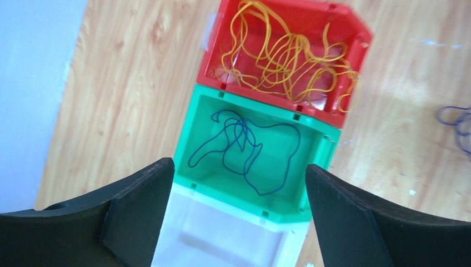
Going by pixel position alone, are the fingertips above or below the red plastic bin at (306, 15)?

below

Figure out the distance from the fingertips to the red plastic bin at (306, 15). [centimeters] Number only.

20.7

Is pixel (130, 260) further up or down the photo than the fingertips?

down

